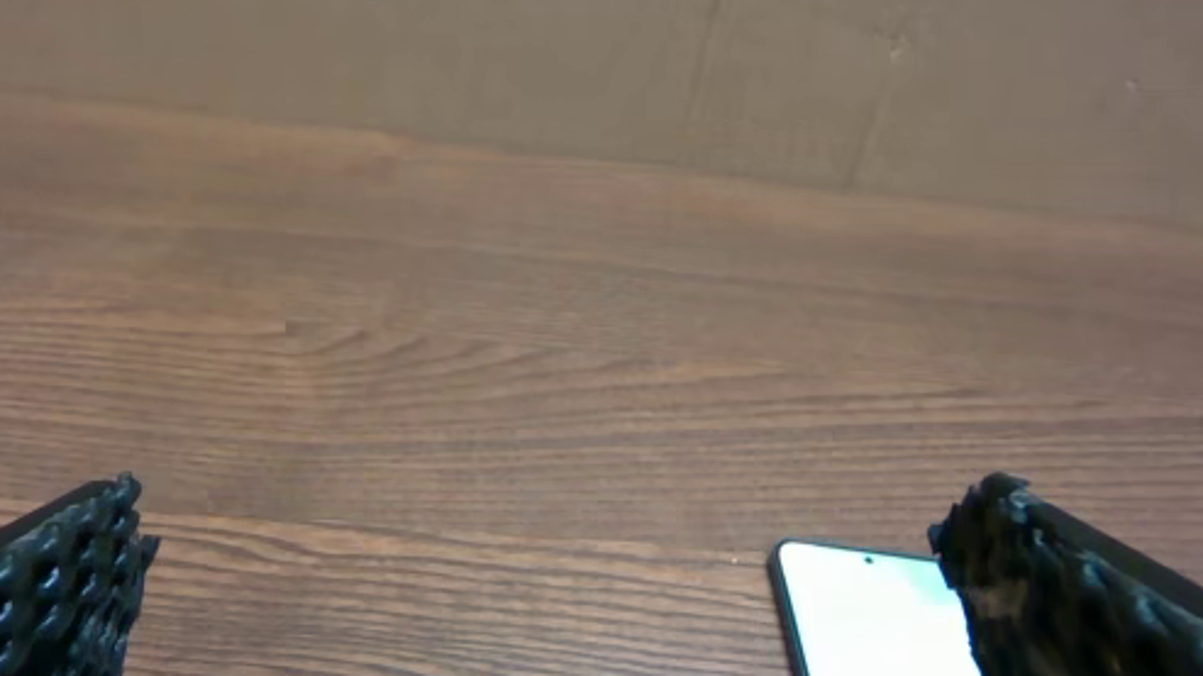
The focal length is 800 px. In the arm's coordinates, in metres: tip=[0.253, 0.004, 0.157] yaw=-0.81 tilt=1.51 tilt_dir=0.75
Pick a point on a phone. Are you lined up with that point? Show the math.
Phone: at (869, 601)
Spot straight below the gripper: below the picture
Gap right in the picture: about 0.157 m
Gap up in the picture: about 0.123 m
Picture right, in the arm's axes = (cos(yaw), sin(yaw)) = (cos(-0.81), sin(-0.81)) = (0.689, -0.724)
Picture up, in the arm's axes = (-sin(yaw), cos(yaw)) = (0.724, 0.689)
Move = gap right * picture right + gap up * picture up = 0.157 * (0.689, -0.724) + 0.123 * (0.724, 0.689) = (0.197, -0.029) m
New position = tip + move = (0.253, 0.004) + (0.197, -0.029) = (0.450, -0.025) m
Distance to move = sqrt(0.197^2 + (-0.029)^2) = 0.199 m
Lined up (within 0.02 m)? 0.199 >= 0.02, so no
